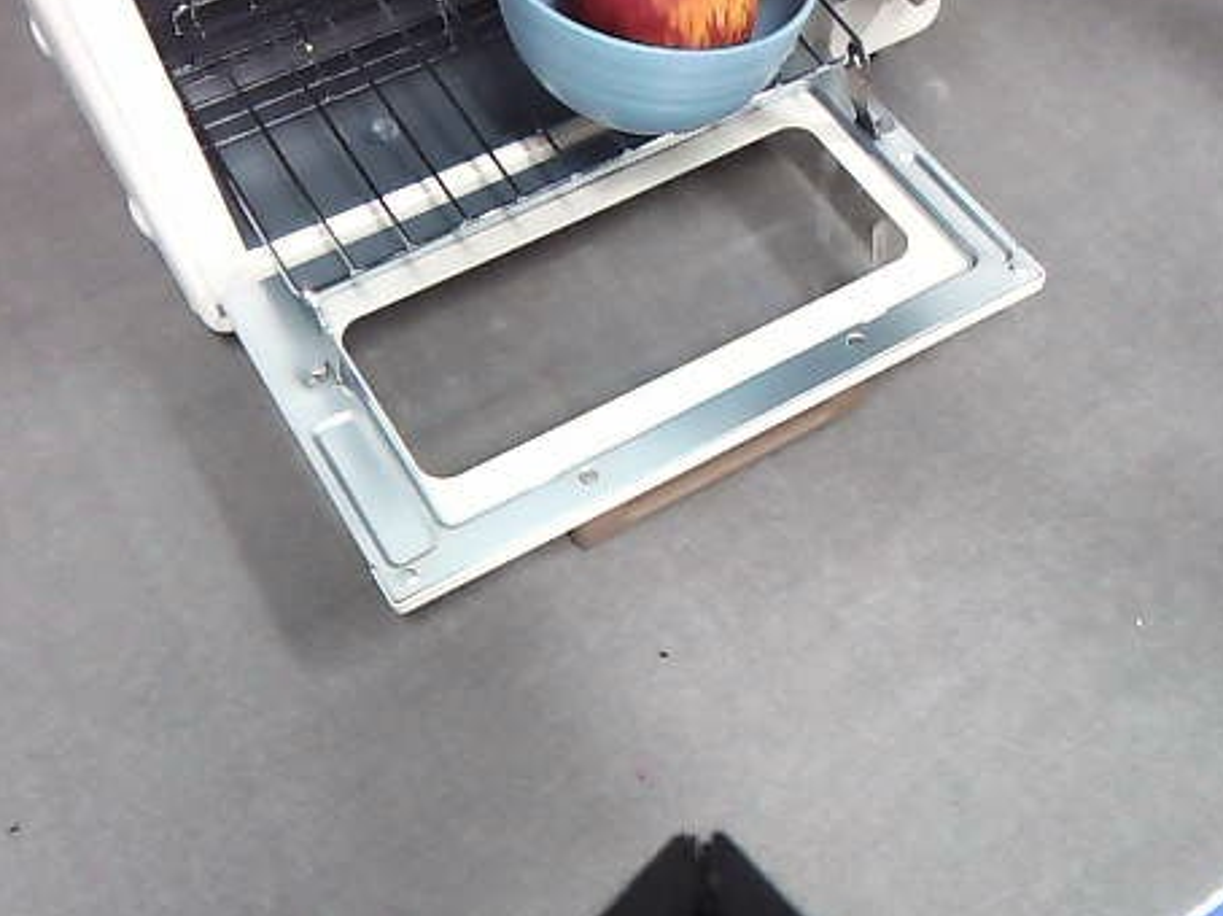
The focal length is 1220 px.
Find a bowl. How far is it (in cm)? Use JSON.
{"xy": [629, 82], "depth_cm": 44.7}
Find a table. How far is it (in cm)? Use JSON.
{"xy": [144, 761], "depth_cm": 44.8}
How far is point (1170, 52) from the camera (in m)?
0.609
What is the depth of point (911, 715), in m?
0.457
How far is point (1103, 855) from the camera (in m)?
0.434
